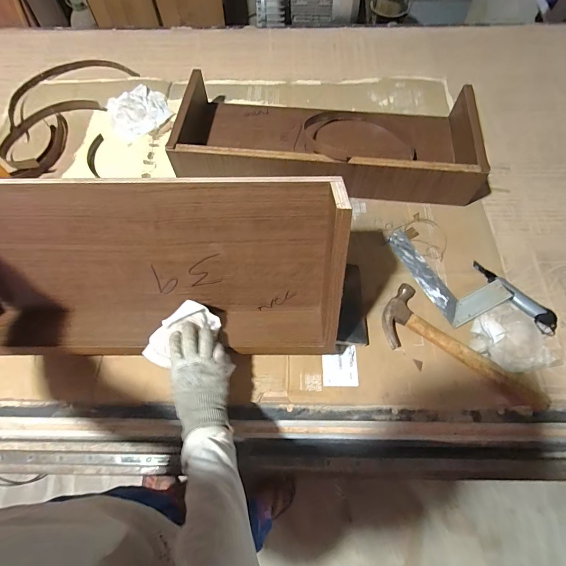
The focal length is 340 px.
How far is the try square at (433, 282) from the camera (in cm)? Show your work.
Edges: (387, 236), (508, 300)
Real size across the line of sight ≈ 29.6 cm
Size in the image = √((508 − 387)² + (300 − 236)²) = 137 px
Depth = focal length × real size / size in the image = 340 × 29.6 / 137 = 73.5 cm
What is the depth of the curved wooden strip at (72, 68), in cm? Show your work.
Edges: (10, 128), (138, 74)
Real size across the line of sight ≈ 42.5 cm
Size in the image = √((138 − 10)² + (128 − 74)²) = 139 px
Depth = focal length × real size / size in the image = 340 × 42.5 / 139 = 104.0 cm
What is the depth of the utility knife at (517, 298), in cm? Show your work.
Edges: (474, 260), (554, 334)
Real size across the line of sight ≈ 22.6 cm
Size in the image = √((554 − 474)² + (334 − 260)²) = 109 px
Depth = focal length × real size / size in the image = 340 × 22.6 / 109 = 70.5 cm
